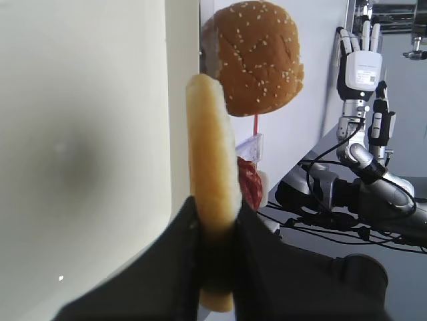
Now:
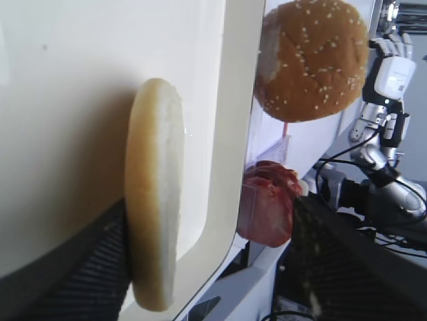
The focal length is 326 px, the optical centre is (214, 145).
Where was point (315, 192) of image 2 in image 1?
[306, 192]
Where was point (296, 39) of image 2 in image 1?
[232, 40]
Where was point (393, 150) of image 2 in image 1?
[383, 148]
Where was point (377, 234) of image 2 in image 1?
[371, 231]
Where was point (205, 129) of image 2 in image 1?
[158, 126]
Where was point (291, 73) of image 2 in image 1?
[232, 70]
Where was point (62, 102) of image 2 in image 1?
[0, 100]
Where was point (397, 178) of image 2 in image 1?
[384, 175]
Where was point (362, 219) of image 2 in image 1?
[356, 218]
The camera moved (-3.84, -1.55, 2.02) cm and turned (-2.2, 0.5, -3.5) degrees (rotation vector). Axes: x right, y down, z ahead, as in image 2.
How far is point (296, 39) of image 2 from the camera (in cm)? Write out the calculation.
In image 1: (232, 40)
Lens distortion: small
Without the rotation = (232, 40) rotated by (2.2, -0.5, 3.5) degrees = (236, 27)
Disparity in x = 236 - 296 = -60 px
Pixels from centre = 236 - 214 = 22 px
Depth = (focal length * move right - pixels from centre * move ahead) / disparity = (326 * (-3.84) - 22 * 2.02) / (-60) = (-1251.84 - 44.44) / (-60) = -1296.28 / (-60) = 21.6 cm
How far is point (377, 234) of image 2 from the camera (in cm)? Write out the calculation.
In image 1: (371, 231)
Lens distortion: small
Without the rotation = (371, 231) rotated by (2.2, -0.5, 3.5) degrees = (361, 227)
Disparity in x = 361 - 377 = -16 px
Pixels from centre = 361 - 214 = 147 px
Depth = (focal length * move right - pixels from centre * move ahead) / disparity = (326 * (-3.84) - 147 * 2.02) / (-16) = (-1251.84 - 296.94) / (-16) = -1548.78 / (-16) = 96.8 cm
